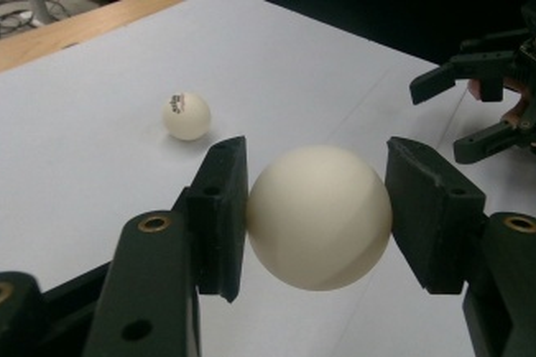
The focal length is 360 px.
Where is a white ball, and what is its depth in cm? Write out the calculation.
Pixel: (186, 109)
Endpoints: (186, 92), (186, 140)
Size in pixels = 140 - 92 = 48 px
True size ≈ 3.8 cm
Depth = focal length × true size / size in pixels = 360 × 3.8 / 48 = 28.5 cm
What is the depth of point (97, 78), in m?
0.357
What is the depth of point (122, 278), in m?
0.062
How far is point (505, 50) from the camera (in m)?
0.309
